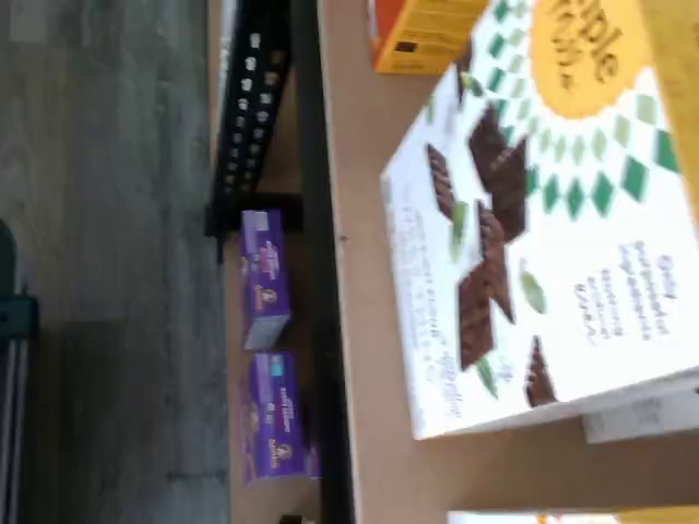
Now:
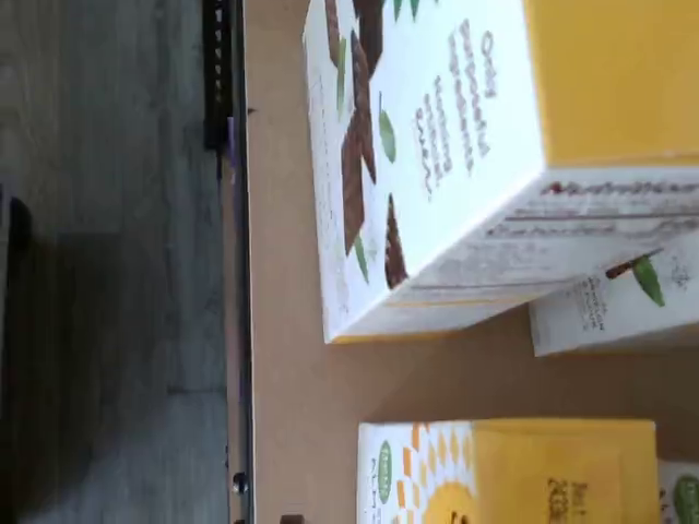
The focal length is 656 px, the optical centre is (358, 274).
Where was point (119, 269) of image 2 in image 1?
[120, 353]
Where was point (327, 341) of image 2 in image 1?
[418, 436]
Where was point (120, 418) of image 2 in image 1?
[120, 505]
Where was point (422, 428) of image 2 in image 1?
[553, 518]
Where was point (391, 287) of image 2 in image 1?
[533, 406]
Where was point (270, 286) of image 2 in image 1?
[366, 390]
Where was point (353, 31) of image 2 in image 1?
[480, 200]
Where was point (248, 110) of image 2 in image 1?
[340, 238]
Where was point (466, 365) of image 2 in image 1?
[534, 456]
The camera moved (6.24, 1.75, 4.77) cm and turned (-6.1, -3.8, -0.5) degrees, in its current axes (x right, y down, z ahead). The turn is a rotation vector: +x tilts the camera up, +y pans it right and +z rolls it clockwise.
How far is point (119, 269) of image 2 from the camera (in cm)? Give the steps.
Same point in image 1: (120, 353)
Lens distortion: small
Corrected for the turn = (120, 353) rotated by (6.1, 3.8, 0.5) degrees = (169, 280)
Disparity in x = 169 − 119 = 50 px
Pixels from centre = 169 − 358 = -189 px
Depth = (focal length × move right − pixels from centre × move ahead) / disparity = (656 × 6.24 − (-189) × 4.77) / 50 = (4093.44 − (-901.53)) / 50 = 4994.97 / 50 = 99.9 cm
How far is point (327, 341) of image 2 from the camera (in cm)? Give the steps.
Same point in image 1: (418, 436)
Lens distortion: small
Corrected for the turn = (418, 436) rotated by (6.1, 3.8, 0.5) degrees = (459, 365)
Disparity in x = 459 − 327 = 132 px
Pixels from centre = 459 − 358 = 101 px
Depth = (focal length × move right − pixels from centre × move ahead) / disparity = (656 × 6.24 − 101 × 4.77) / 132 = (4093.44 − 481.77) / 132 = 3611.67 / 132 = 27.4 cm
